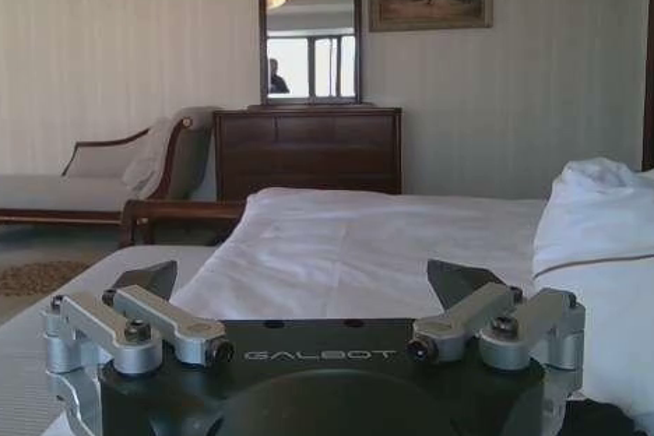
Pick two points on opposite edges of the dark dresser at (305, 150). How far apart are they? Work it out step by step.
Physical span ≈ 113.8 cm
Edge pixels: (215, 154), (401, 146)
Apparent span = √((401 − 215)² + (154 − 146)²) = 186 px
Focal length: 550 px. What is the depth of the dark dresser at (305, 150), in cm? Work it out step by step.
Depth = focal length × physical span / apparent span = 550 × 113.8 / 186 = 336.5 cm
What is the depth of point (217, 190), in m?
3.51
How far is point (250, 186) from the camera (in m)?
3.43
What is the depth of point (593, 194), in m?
0.74
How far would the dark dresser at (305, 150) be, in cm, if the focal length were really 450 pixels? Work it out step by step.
Depth = focal length × physical span / apparent span = 450 × 113.8 / 186 = 275.3 cm
